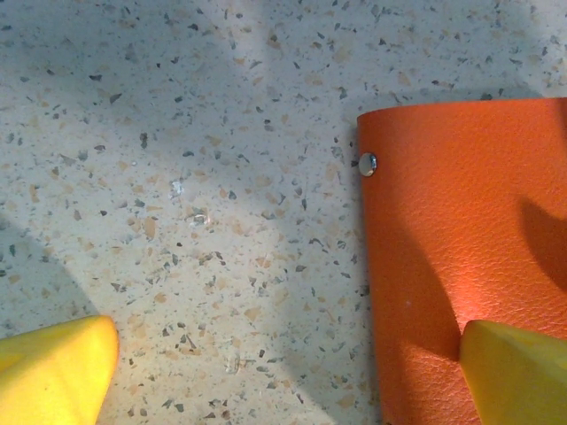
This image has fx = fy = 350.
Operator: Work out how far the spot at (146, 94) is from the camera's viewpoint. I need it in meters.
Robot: 0.097 m
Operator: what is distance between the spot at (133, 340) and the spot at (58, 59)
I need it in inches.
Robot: 3.2 in
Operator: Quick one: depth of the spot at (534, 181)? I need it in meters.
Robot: 0.093 m
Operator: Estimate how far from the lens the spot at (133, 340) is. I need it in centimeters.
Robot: 9.6 cm
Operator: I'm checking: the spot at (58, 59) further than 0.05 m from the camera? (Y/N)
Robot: Y
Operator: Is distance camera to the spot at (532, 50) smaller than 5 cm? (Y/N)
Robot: N
